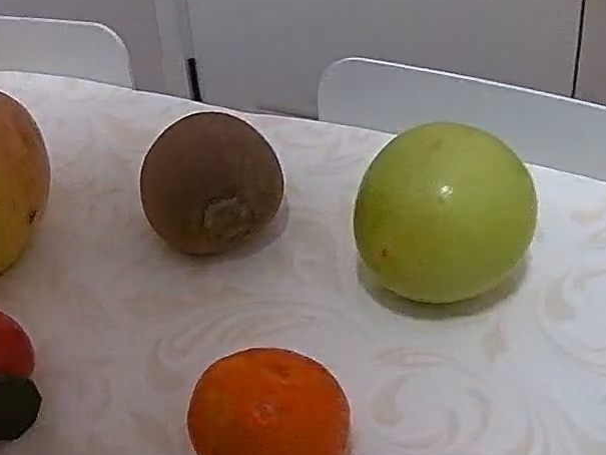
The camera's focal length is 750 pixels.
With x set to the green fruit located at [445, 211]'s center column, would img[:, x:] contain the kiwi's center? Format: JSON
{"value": "no"}
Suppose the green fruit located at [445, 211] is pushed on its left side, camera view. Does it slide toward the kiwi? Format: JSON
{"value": "no"}
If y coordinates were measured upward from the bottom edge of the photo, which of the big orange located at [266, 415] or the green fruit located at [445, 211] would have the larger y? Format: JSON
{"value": "the green fruit"}
